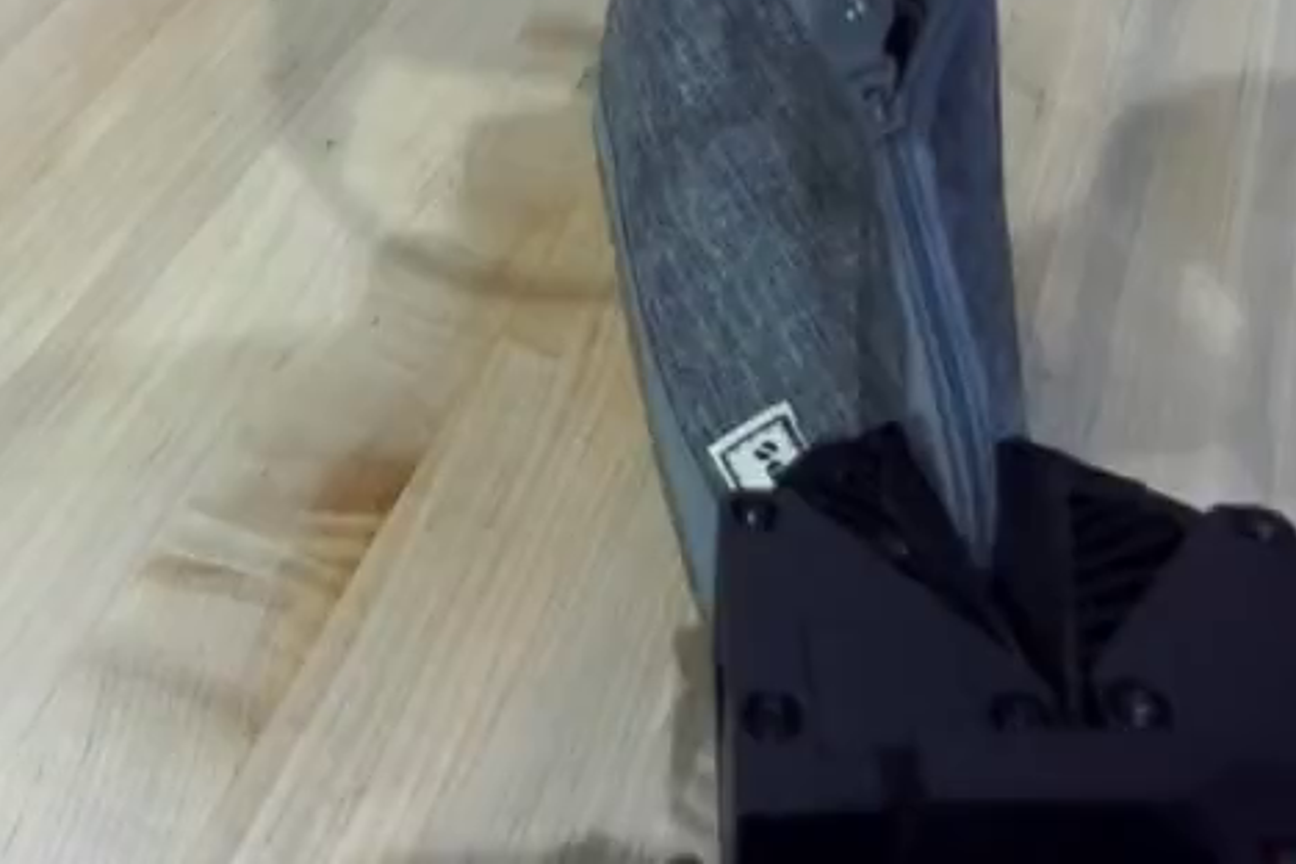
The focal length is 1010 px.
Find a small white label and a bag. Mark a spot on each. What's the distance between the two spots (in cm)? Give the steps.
Small white label: at (762, 447), depth ≈ 21.8 cm
Bag: at (798, 62), depth ≈ 22.2 cm
Gap across the image ≈ 8.5 cm
Depth gap = 22.2 − 21.8 = 0.4 cm
Straight-line distance = √(gap across the image² + depth gap²) = √(8.5² + 0.4²) = 8.5 cm
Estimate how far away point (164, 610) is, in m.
0.233
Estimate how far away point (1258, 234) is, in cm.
31.2
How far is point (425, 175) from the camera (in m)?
0.298
